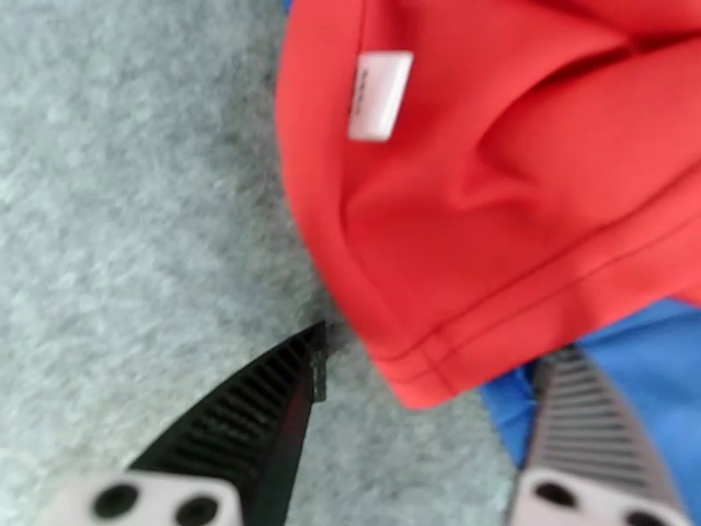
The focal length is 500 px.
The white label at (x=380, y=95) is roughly 1.1 centimetres across.
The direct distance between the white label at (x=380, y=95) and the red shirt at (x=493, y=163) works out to 2.8 centimetres.
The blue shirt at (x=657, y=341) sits 11.4 centimetres from the camera.
